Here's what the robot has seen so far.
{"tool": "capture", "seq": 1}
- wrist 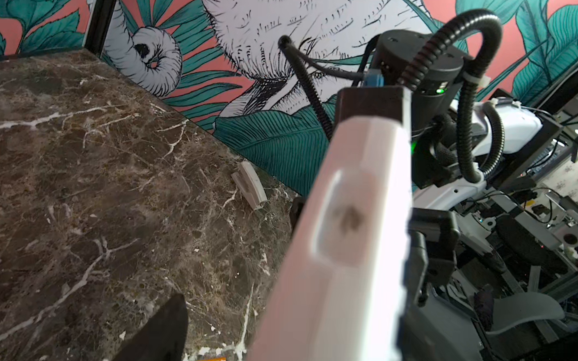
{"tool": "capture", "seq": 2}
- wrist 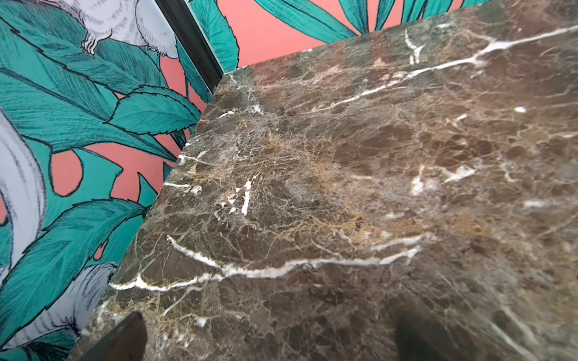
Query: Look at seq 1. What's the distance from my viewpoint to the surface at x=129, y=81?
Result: 0.661 m
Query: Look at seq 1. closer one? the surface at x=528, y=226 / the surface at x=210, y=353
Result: the surface at x=210, y=353
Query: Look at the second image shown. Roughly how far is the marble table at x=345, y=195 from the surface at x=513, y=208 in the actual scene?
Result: 0.105 m
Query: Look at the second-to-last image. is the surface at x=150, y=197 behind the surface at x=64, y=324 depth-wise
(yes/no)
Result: yes
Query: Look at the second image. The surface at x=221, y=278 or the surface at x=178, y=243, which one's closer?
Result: the surface at x=221, y=278
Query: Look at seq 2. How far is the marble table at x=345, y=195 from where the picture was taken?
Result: 0.218 m
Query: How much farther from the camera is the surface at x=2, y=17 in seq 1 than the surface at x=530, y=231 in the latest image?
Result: 0.314 m
